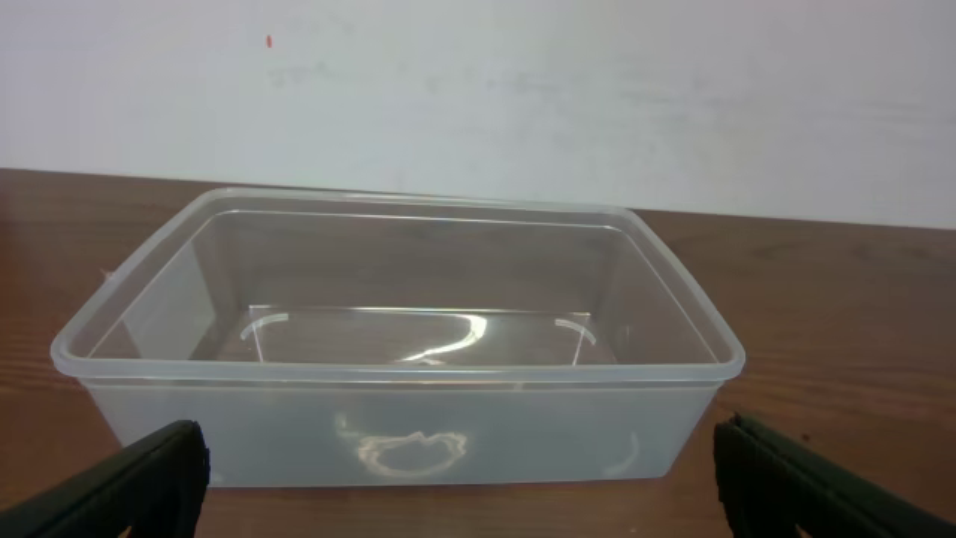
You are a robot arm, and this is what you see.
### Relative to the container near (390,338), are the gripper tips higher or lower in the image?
Lower.

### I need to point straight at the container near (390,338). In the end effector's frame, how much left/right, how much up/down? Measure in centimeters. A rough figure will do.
Left 7 centimeters, down 14 centimeters.

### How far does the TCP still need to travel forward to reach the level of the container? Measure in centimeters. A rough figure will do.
25 centimeters.

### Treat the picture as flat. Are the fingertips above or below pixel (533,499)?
Above.

